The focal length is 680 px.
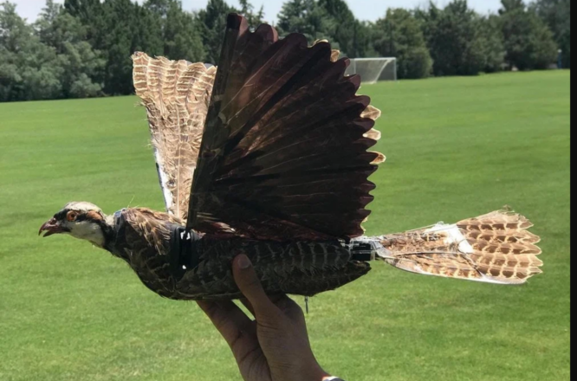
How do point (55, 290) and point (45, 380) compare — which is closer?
point (45, 380)

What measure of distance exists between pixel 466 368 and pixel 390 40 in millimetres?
48495

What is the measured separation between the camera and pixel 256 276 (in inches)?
58.1

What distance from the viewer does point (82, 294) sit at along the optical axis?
16.3ft

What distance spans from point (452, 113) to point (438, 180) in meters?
9.85

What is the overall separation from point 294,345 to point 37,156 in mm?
10544

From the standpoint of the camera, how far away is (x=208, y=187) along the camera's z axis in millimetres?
1399

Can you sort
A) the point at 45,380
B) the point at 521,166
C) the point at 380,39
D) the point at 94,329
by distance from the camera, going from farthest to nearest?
the point at 380,39
the point at 521,166
the point at 94,329
the point at 45,380

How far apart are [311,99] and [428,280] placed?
400cm

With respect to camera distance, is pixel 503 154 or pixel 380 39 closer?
pixel 503 154

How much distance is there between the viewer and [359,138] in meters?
1.44

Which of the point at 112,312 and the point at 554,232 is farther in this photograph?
the point at 554,232

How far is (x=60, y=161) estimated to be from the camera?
36.2ft

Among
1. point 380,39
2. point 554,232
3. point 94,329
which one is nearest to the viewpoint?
point 94,329

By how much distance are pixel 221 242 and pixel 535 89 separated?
27.6 metres

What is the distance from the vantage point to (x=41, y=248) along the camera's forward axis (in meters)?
6.08

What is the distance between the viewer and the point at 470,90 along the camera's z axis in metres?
28.7

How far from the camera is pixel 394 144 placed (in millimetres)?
12828

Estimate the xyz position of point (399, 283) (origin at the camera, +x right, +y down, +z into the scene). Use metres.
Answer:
(0.84, 0.71, 5.12)

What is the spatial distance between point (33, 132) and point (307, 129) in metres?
13.0

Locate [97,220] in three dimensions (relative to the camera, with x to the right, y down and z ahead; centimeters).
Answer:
(-41, 6, 146)

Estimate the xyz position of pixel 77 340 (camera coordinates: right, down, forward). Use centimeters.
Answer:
(-130, 92, 416)

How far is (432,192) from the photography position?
8.38 meters
